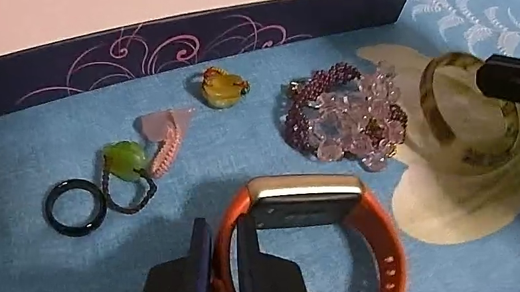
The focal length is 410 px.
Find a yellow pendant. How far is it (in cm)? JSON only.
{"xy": [221, 88], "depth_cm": 17.6}
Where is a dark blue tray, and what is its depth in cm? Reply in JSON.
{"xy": [109, 68], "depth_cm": 16.9}
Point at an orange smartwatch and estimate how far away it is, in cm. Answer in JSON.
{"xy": [382, 261], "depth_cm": 13.4}
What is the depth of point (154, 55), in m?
0.176
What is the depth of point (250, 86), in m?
0.184
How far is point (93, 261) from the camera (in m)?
0.126
